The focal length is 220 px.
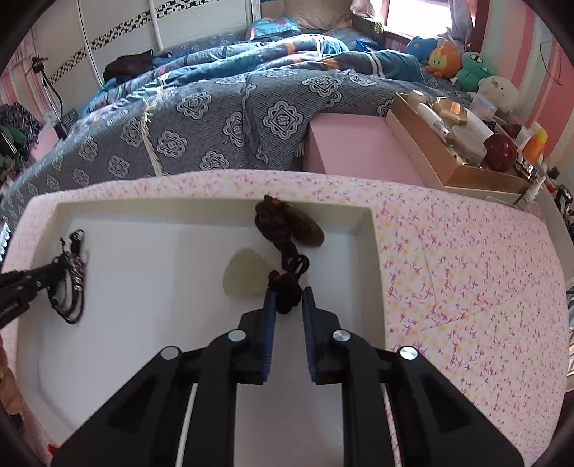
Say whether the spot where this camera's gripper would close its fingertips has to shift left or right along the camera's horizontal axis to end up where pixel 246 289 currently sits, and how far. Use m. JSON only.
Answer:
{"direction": "left", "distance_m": 0.028}

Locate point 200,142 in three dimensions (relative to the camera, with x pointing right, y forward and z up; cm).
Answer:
(-20.5, 45.8, 22.0)

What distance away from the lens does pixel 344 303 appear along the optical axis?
0.447ft

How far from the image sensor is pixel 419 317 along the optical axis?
0.130 metres

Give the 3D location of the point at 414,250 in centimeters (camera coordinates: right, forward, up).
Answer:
(10.2, 15.5, -1.2)

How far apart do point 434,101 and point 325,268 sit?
39.9 centimetres

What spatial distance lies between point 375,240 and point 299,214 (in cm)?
4.9

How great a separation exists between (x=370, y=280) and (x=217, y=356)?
0.317 feet

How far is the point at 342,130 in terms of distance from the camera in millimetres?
385

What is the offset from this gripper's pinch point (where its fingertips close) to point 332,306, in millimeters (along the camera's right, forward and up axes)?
(28, 6, -9)

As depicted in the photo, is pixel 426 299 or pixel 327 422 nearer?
pixel 327 422

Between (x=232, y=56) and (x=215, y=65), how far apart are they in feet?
0.293

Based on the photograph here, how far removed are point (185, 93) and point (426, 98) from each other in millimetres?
515

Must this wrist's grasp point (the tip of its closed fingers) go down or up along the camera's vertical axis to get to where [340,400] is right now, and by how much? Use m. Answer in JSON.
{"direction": "down", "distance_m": 0.063}

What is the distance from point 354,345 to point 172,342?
4.64 inches

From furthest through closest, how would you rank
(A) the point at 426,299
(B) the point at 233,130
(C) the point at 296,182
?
(B) the point at 233,130, (C) the point at 296,182, (A) the point at 426,299

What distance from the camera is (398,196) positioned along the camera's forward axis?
0.182m

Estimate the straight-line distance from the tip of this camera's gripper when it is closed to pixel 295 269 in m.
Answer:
0.017

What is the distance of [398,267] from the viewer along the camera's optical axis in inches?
5.89

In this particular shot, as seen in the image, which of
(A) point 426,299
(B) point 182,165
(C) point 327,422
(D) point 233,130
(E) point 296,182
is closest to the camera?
(C) point 327,422

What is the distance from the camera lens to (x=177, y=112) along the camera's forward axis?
1.263ft

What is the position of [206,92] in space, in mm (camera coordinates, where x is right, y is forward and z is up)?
(-177, 387, 315)

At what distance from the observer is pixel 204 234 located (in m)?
0.161

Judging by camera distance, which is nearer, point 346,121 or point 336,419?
point 336,419

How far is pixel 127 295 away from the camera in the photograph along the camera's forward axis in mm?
135

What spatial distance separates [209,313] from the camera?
0.435 ft

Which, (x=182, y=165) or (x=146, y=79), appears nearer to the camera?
(x=182, y=165)
